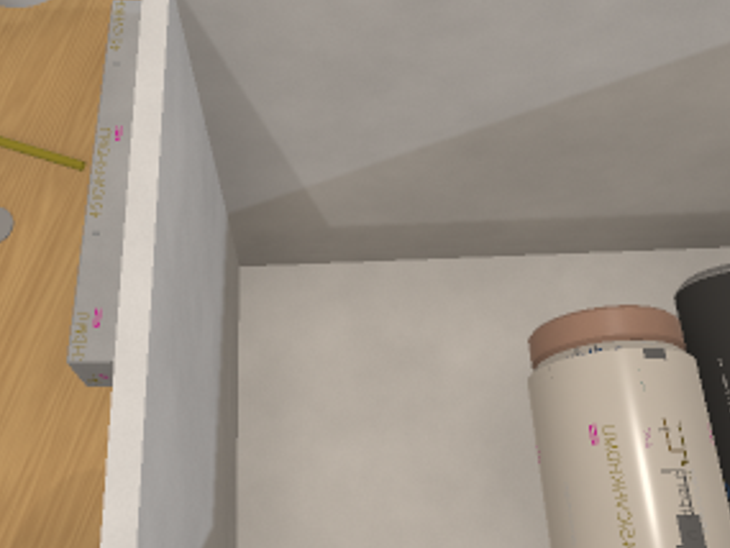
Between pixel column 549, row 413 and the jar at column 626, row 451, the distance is 0.036 metres.
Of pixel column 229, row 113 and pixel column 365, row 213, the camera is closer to pixel column 229, row 113.
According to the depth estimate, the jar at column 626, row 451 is 0.366 metres from the camera.
